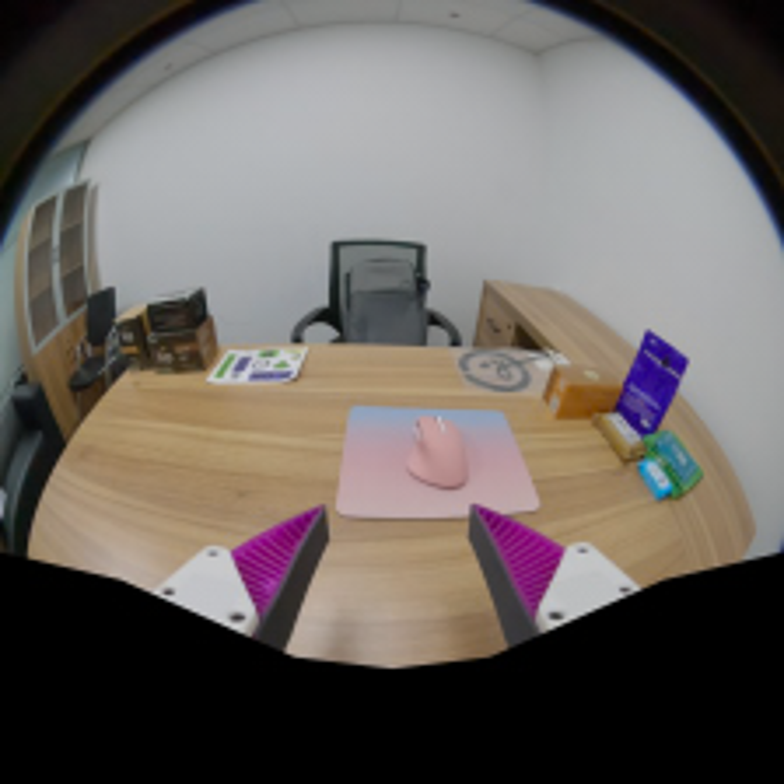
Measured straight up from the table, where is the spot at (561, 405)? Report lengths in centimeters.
2.9 centimetres.

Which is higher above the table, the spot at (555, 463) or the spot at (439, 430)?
The spot at (439, 430).

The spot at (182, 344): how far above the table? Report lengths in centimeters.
7.0 centimetres.

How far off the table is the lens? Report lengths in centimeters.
31.4 centimetres.

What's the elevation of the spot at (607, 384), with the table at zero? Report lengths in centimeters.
7.7 centimetres.

